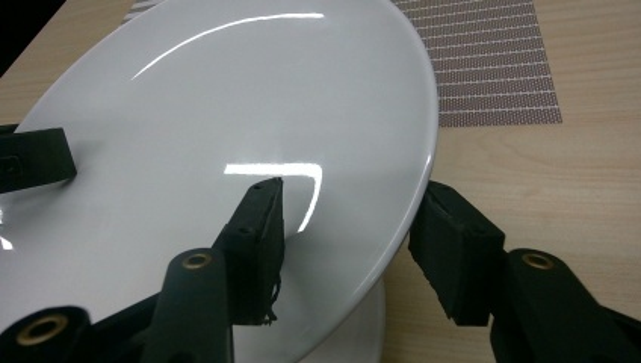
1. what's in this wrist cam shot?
A dark gripper has its jaws on either side of the rim of a glossy white plate, tilted above another white dish on a light wood table with a woven placemat behind.
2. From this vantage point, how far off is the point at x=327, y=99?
13 cm.
